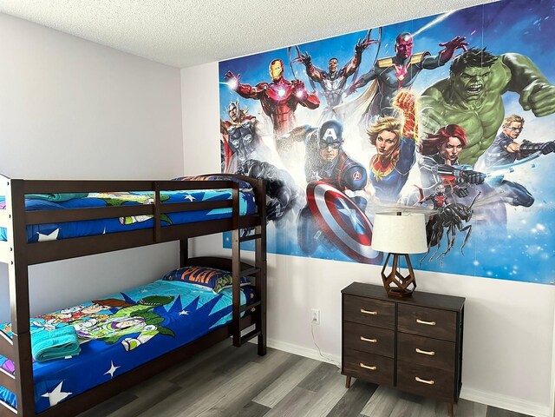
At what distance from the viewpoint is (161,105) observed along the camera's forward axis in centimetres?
366

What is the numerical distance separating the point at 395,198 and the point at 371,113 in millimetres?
650

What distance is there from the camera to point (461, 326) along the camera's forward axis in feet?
8.13

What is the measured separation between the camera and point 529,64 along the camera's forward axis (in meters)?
2.34

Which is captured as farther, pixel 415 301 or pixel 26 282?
pixel 415 301

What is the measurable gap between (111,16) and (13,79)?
0.78 meters

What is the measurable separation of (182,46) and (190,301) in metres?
2.02

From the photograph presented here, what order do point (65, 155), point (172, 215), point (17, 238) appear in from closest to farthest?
point (17, 238) < point (172, 215) < point (65, 155)

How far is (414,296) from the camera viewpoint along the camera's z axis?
258 cm

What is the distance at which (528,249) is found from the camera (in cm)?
241

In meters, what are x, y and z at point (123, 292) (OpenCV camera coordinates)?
(-1.29, 0.70, 3.26)

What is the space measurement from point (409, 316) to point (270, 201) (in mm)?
1477

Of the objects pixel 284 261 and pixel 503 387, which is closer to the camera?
pixel 503 387

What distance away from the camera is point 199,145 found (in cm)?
378

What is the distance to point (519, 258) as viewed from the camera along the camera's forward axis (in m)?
2.44

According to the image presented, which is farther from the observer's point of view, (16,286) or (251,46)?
(251,46)

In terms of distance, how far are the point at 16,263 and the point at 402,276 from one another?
2.31 meters

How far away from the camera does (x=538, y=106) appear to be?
2.34 meters

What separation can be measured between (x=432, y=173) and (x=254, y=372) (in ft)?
6.50

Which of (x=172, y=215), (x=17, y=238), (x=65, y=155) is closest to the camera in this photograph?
(x=17, y=238)

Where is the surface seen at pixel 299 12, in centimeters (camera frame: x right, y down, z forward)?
(14, -127, 253)

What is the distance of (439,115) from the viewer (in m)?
2.62

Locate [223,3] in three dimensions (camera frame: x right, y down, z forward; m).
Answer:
(-0.33, -1.25, 2.39)
